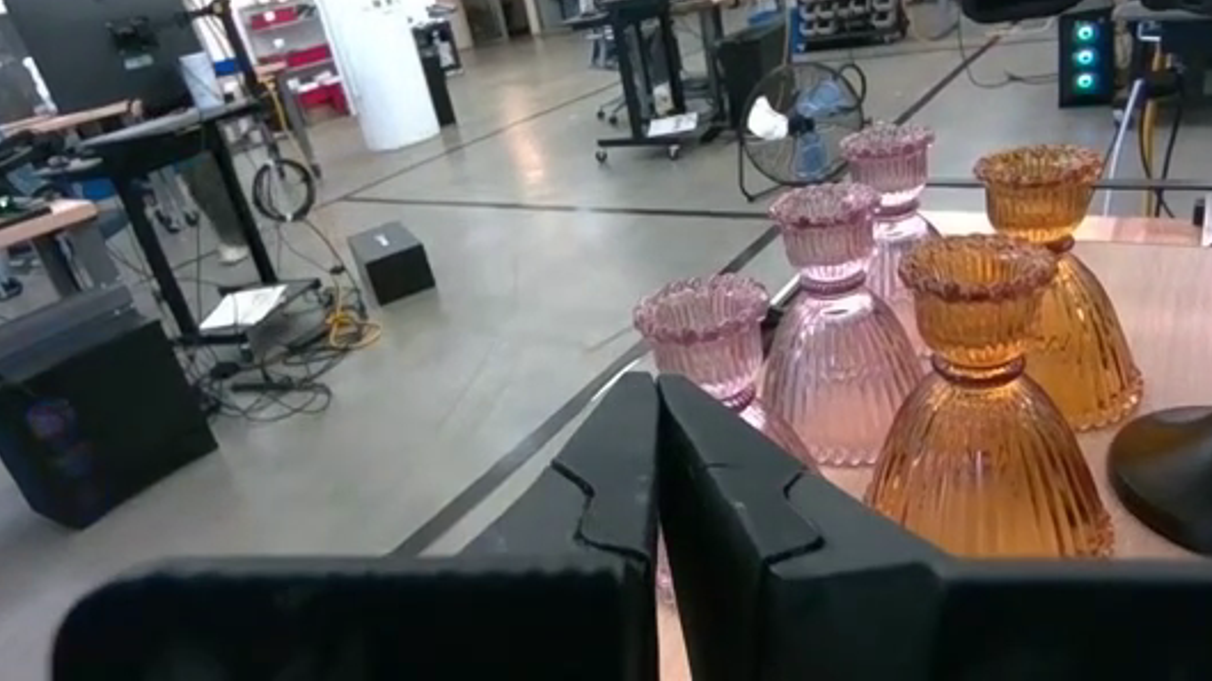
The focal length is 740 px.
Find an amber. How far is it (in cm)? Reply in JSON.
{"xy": [1036, 177], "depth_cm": 25.5}
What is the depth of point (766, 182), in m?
3.373
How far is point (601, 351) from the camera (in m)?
2.380
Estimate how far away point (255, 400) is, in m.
2.576
